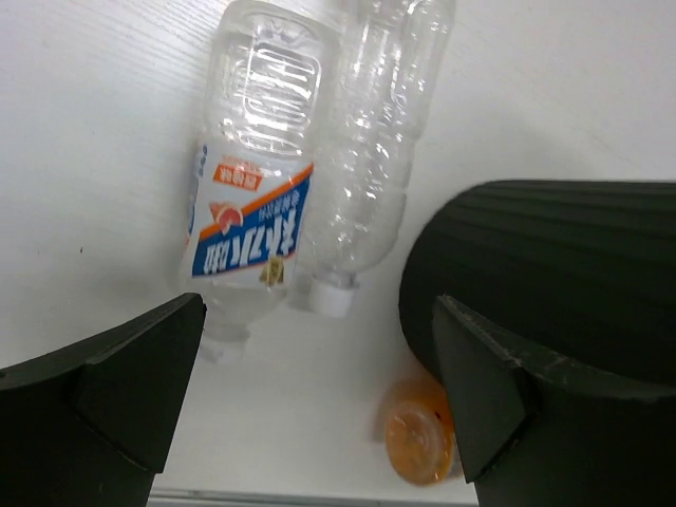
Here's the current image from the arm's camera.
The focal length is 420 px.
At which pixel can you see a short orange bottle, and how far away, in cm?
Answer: column 419, row 445, 31.4 cm
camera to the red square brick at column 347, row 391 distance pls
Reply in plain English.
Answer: I can't spot any red square brick.
